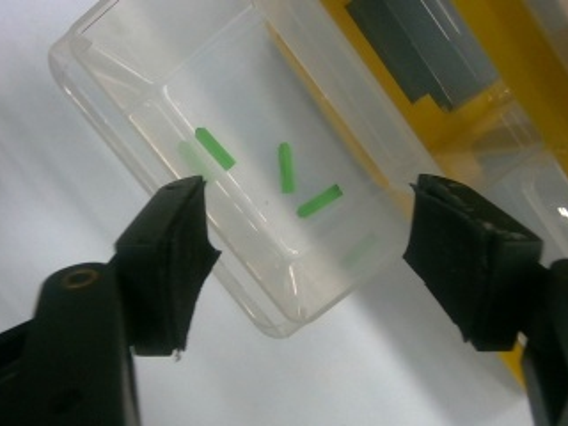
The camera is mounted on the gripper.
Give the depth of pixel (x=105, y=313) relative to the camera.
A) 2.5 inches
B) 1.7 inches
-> A
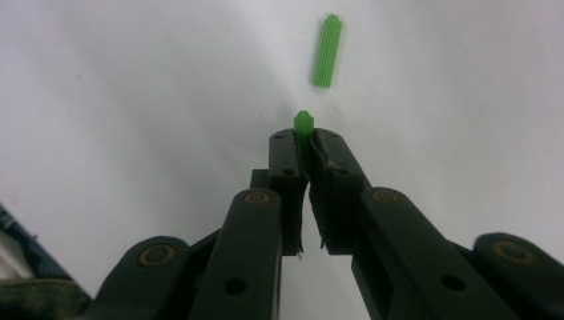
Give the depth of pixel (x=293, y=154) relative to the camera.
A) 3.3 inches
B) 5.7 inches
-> A
